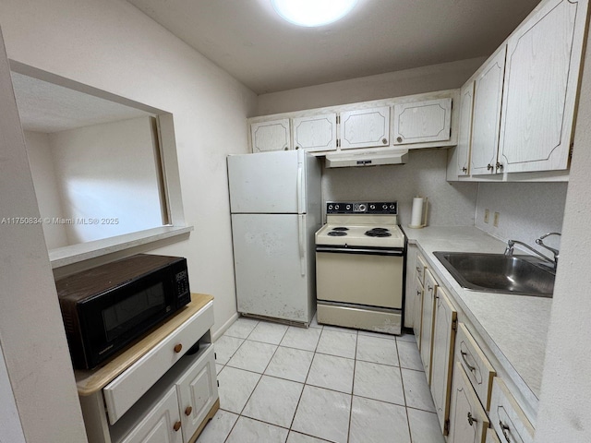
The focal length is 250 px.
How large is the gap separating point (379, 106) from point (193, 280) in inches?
85.0

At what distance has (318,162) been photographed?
2.63 metres

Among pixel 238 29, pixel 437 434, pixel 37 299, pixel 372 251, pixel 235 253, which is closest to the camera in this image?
pixel 37 299

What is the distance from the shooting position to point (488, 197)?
2.16 m

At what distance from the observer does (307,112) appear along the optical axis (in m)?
2.40

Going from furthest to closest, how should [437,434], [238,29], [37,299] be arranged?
1. [238,29]
2. [437,434]
3. [37,299]

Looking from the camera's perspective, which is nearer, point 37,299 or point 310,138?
point 37,299

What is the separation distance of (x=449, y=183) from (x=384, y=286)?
4.09 ft

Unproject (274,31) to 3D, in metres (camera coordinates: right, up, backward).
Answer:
(-0.15, 1.33, -1.74)

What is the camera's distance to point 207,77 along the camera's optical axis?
6.81 ft

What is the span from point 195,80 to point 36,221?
1.71 meters

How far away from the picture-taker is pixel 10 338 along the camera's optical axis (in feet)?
1.98

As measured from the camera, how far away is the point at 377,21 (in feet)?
5.46

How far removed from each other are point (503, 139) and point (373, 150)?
1092 millimetres

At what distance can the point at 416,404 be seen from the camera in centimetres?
154

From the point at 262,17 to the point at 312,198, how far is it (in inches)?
55.4

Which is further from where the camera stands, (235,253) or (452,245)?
(235,253)

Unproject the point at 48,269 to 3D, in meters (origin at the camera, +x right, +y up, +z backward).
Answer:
(-0.68, -0.13, -0.68)

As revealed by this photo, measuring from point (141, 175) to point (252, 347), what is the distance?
2.22m

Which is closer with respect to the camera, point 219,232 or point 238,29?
point 238,29

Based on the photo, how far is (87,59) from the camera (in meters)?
1.24

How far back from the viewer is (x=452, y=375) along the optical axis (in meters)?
1.13

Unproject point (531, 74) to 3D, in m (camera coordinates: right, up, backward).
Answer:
(1.00, 0.62, -1.05)
